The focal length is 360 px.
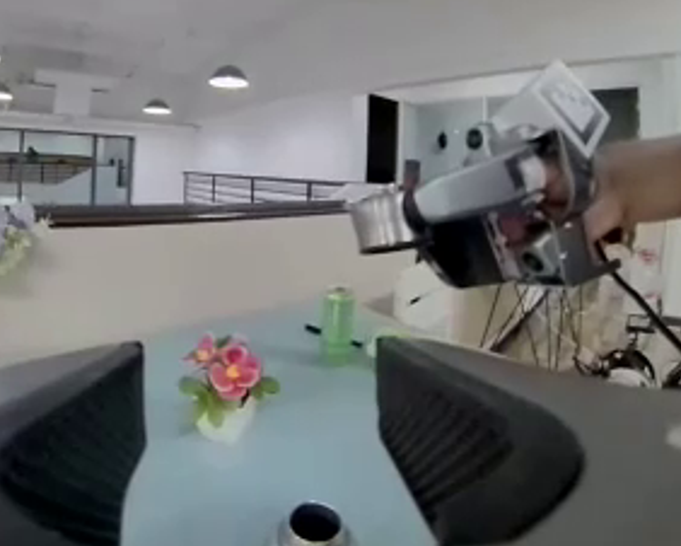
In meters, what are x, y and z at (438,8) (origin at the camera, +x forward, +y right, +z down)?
(3.173, 1.160, -2.663)

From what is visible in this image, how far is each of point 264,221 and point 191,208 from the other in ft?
0.607

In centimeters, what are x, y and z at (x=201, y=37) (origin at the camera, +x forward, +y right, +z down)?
(375.8, -172.6, -299.3)

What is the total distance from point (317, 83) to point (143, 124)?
2.937 metres

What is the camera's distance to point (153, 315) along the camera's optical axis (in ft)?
2.359

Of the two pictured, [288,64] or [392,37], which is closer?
[392,37]

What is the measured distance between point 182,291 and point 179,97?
5536mm

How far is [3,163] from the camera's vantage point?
156.91 inches

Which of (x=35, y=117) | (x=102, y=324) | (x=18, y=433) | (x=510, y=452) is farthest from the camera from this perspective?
(x=35, y=117)

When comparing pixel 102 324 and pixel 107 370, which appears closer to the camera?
pixel 107 370

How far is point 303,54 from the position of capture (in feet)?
13.879

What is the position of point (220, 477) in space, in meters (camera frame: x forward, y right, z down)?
(0.418, -0.131, 0.252)

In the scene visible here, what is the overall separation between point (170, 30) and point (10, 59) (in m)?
2.624

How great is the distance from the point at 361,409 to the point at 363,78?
169.64 inches

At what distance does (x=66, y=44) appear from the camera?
10.735 ft

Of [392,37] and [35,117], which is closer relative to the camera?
[392,37]

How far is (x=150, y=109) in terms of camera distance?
4.737m

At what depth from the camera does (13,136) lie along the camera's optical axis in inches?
156.35

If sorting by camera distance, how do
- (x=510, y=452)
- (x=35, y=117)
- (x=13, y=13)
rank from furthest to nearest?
(x=35, y=117) → (x=13, y=13) → (x=510, y=452)

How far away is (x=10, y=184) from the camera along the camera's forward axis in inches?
163.21

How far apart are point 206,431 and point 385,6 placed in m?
4.356

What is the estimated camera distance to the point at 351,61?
13.142 feet

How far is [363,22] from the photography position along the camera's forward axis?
360.3 cm
